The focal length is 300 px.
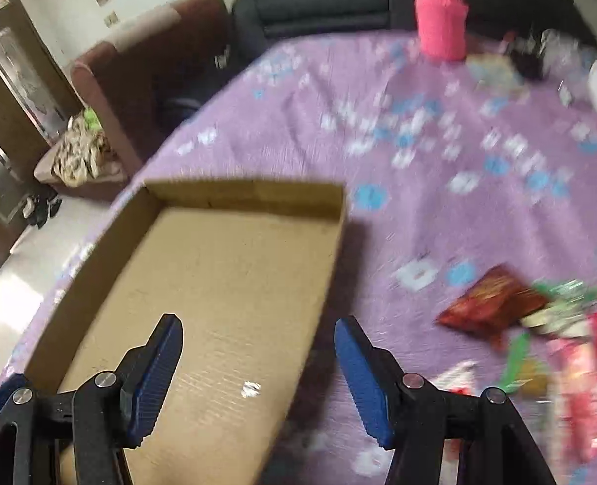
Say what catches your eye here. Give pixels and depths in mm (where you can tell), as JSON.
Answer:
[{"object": "snack packets", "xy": [558, 329]}, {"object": "pink bottle", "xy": [439, 23], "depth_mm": 328}]

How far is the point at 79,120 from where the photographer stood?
190.7 centimetres

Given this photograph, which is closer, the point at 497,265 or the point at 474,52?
the point at 497,265

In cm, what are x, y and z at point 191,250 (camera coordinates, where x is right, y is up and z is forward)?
(-9.0, -0.7, 24.5)

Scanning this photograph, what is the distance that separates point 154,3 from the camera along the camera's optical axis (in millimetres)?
1414

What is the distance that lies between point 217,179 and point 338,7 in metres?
1.300

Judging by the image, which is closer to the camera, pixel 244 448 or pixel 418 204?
pixel 244 448

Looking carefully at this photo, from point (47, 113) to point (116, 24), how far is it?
48.64 inches

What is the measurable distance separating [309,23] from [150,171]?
49.19 inches

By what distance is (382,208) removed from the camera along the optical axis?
0.762 feet

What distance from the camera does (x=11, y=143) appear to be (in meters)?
1.731

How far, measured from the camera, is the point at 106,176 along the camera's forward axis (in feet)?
4.455

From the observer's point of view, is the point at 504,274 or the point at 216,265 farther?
the point at 216,265

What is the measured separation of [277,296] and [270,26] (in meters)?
1.491

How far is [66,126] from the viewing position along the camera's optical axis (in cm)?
225.6

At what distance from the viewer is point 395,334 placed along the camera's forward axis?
0.173 metres

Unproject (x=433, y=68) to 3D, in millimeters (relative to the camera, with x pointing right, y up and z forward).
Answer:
(210, 252, 364)

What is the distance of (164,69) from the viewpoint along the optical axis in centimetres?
112.8
